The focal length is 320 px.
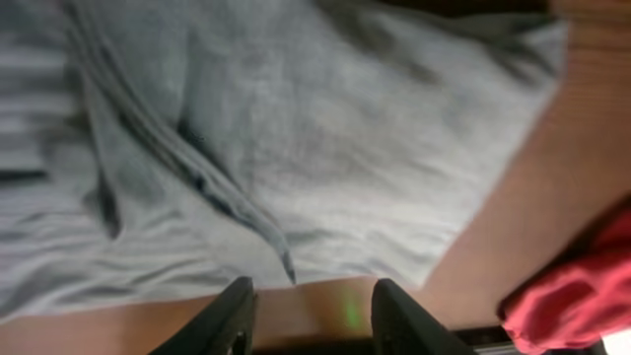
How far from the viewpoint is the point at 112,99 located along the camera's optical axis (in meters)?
0.115

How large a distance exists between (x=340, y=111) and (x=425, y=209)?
2.80 inches

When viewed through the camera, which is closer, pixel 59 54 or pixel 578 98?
pixel 59 54

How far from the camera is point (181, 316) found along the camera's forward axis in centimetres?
24.8

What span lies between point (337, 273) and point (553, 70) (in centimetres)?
16.6

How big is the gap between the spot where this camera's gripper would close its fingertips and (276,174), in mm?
55

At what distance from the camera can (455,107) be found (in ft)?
0.370

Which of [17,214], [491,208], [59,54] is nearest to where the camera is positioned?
[59,54]

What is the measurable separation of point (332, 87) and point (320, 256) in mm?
125

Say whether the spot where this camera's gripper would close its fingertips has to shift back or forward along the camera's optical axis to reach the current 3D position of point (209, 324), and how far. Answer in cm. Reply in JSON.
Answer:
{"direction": "back", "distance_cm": 3.1}

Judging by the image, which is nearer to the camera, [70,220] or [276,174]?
[276,174]

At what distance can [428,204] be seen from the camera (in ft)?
0.498

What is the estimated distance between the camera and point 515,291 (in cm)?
30.9

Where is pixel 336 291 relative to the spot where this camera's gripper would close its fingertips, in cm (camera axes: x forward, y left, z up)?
(16.1, -1.9, -5.7)

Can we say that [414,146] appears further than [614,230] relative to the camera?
No

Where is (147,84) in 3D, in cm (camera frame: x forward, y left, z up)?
(11.5, 6.0, 3.3)

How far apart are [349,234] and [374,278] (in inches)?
3.10

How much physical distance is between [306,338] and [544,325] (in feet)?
0.761

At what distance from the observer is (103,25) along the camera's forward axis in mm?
103

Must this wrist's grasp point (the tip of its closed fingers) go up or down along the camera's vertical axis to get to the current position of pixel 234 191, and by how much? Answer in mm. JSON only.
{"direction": "up", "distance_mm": 28}

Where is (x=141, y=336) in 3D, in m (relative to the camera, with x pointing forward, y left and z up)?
(0.263, 0.142, -0.133)

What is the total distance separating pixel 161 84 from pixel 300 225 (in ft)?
0.325

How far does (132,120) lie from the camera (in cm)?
12.1

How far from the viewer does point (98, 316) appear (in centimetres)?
23.1

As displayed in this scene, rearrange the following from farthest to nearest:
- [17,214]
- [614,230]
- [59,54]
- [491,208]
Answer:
[614,230]
[491,208]
[17,214]
[59,54]

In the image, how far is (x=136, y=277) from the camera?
19.5 centimetres

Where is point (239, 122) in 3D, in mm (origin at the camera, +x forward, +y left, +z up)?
(124, 29, 21)
